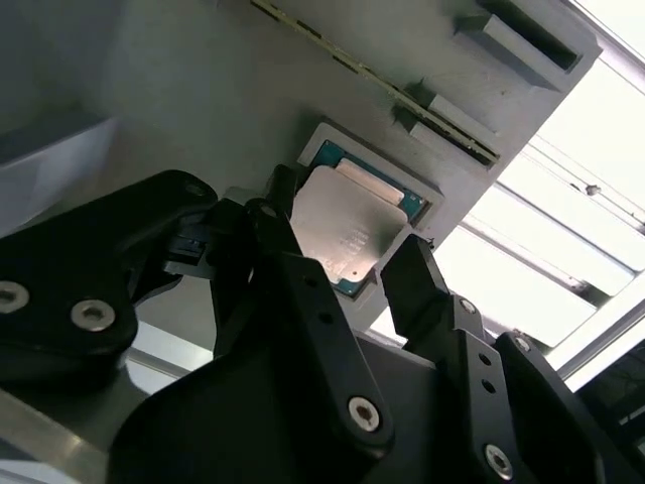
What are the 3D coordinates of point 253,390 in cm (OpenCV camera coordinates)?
(-1.1, 2.5, 6.7)

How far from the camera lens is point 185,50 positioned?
0.142 metres

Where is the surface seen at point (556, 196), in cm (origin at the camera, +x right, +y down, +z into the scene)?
(10.4, -1.9, 17.5)

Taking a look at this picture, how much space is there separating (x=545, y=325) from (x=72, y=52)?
0.245 metres

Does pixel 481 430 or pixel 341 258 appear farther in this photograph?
pixel 341 258

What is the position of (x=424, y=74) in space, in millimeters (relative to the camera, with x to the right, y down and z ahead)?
(38, -60, 145)

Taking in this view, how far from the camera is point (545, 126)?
0.526 ft

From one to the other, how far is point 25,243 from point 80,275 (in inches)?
0.45

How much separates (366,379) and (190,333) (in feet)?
0.513

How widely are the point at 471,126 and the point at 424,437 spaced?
0.104 metres

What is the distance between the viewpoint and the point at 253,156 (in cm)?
16.0

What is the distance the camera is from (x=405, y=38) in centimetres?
13.9

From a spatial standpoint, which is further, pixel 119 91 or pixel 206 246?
pixel 119 91

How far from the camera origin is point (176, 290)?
0.191 metres

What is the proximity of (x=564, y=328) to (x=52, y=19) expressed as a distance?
26.4cm

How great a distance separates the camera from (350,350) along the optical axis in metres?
0.074

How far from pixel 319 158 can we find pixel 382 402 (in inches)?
3.96

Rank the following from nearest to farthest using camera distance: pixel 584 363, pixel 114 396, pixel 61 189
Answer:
pixel 114 396
pixel 61 189
pixel 584 363

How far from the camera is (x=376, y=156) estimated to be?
0.487 feet

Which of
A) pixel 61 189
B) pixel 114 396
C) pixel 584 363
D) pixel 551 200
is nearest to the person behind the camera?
pixel 114 396

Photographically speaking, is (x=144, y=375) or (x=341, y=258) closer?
(x=341, y=258)

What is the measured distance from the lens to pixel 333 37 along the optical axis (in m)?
0.140

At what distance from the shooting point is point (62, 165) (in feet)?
0.437
